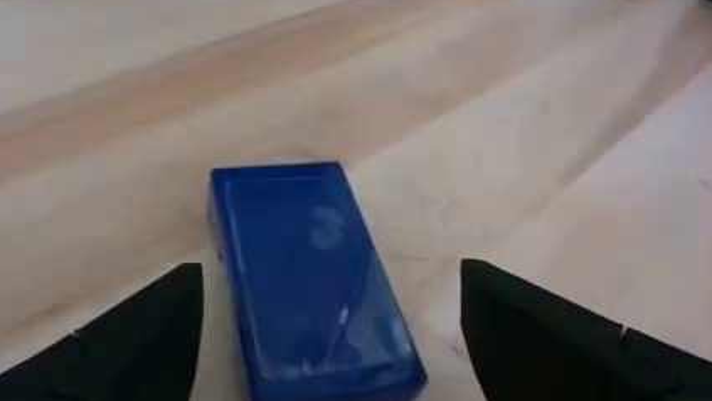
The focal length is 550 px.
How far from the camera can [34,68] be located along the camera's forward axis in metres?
0.160

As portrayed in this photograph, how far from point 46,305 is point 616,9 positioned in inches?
11.98

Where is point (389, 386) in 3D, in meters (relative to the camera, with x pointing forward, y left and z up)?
(0.103, -0.006, -0.034)

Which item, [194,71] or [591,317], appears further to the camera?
[194,71]

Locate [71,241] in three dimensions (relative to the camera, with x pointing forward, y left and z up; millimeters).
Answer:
(121, 66, -10)

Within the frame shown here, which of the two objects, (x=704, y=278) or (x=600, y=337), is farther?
(x=704, y=278)

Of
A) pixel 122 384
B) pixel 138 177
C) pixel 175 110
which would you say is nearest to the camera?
pixel 122 384

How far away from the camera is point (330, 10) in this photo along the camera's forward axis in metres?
0.229

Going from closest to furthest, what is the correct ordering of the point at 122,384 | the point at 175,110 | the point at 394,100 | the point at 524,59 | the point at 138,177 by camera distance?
1. the point at 122,384
2. the point at 138,177
3. the point at 175,110
4. the point at 394,100
5. the point at 524,59

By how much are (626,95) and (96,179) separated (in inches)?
8.09

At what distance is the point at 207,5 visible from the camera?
0.687 feet

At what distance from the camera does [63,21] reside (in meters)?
0.180

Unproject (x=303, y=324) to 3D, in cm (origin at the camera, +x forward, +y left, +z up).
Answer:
(10.4, 1.0, -2.3)

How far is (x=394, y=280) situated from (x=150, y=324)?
0.073 m

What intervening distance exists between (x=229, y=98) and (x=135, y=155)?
3.9 cm

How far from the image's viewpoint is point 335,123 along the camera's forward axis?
17.6cm

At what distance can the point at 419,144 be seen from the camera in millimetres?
179

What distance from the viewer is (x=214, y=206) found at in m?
0.123

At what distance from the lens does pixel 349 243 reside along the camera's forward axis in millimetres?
121

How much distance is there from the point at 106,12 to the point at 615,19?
0.795 feet

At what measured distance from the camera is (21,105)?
0.147m

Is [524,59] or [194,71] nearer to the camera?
[194,71]

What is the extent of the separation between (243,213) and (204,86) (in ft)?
0.232
